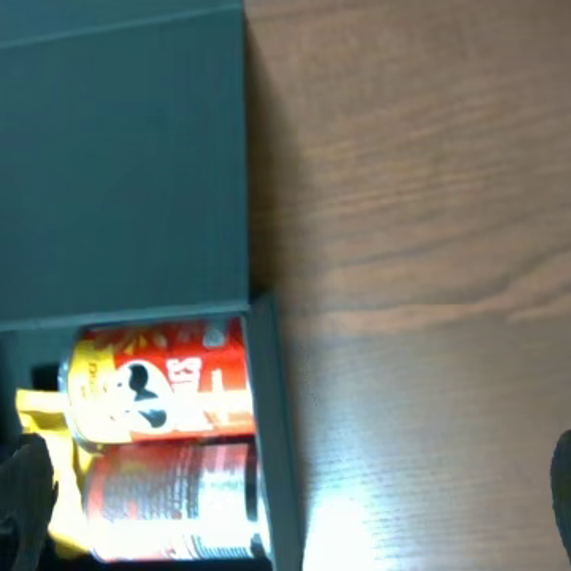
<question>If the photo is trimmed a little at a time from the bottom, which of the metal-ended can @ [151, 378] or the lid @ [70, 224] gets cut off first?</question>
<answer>The metal-ended can.</answer>
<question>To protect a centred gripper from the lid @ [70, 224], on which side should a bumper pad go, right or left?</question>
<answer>Left.</answer>
